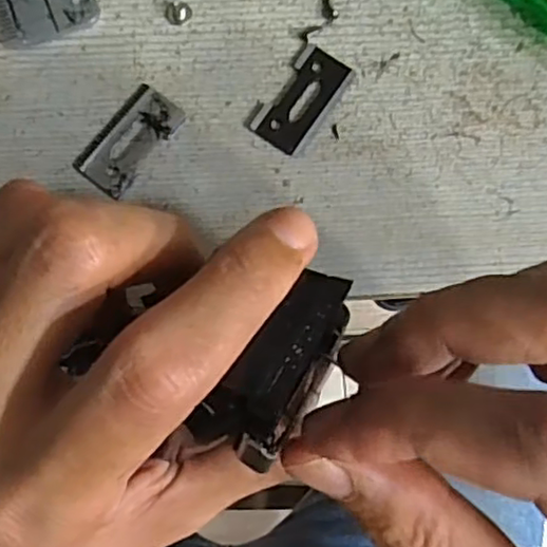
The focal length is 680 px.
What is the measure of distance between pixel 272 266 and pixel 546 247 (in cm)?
14.4

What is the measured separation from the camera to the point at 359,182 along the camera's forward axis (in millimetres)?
243

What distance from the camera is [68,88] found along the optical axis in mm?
238

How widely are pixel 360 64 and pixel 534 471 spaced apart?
171 mm

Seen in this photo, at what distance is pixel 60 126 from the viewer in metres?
0.236

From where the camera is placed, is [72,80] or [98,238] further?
[72,80]

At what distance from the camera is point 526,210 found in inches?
9.67

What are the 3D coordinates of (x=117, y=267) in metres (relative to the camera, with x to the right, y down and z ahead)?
(-0.031, -0.001, 0.131)

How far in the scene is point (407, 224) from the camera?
0.793 ft

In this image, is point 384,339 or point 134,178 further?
point 134,178

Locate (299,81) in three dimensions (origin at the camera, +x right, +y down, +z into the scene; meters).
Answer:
(0.009, -0.070, 0.245)

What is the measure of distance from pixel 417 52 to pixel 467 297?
0.140 meters

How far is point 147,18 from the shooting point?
244mm

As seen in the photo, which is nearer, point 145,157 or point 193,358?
point 193,358

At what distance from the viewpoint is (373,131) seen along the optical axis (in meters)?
0.246

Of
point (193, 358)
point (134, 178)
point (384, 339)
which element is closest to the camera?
point (193, 358)

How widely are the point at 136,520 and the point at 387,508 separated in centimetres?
6.6

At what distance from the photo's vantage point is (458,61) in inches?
9.88

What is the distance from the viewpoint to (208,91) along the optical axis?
243 millimetres

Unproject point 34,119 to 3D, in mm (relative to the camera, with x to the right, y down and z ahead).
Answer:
(-86, -55, 235)

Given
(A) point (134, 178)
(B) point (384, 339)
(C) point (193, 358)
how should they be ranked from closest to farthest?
1. (C) point (193, 358)
2. (B) point (384, 339)
3. (A) point (134, 178)

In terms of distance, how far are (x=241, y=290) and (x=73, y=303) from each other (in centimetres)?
3.3

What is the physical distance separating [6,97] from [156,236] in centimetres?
13.0
